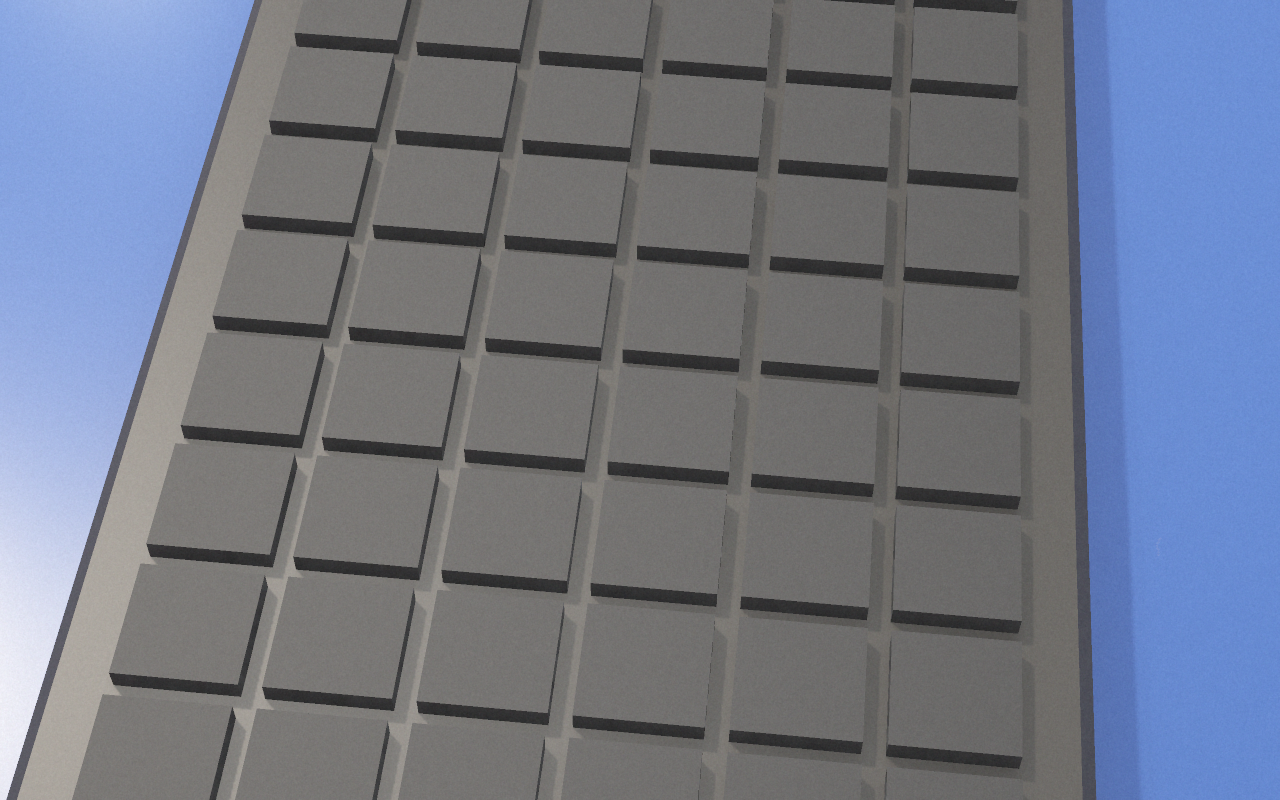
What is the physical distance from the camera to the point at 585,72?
1.074 ft

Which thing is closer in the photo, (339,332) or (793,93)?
(339,332)

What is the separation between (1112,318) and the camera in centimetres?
32.0

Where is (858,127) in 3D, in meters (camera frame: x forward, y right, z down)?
(0.320, 0.032, -0.040)

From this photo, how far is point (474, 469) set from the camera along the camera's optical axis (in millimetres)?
282

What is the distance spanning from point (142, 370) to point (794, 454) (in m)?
0.091

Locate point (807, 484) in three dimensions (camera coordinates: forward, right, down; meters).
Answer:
(0.283, 0.022, 0.011)

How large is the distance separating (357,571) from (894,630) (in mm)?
68

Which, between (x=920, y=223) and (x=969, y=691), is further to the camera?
(x=920, y=223)

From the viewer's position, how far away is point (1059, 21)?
0.339m

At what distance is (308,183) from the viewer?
1.027 ft

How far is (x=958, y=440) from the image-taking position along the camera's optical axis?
0.285 m

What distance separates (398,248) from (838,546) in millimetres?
78

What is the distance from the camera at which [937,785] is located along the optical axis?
25.4cm

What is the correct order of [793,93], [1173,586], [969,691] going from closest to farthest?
[969,691]
[1173,586]
[793,93]

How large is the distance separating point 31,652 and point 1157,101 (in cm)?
19.4

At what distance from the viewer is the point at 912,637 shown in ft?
0.875

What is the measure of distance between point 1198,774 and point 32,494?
161 mm

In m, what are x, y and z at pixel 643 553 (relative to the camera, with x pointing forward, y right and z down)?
(0.274, 0.000, 0.020)

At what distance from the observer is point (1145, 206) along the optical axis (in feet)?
1.096

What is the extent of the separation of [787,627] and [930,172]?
8.2 cm

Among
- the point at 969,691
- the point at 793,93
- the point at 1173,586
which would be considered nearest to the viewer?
the point at 969,691
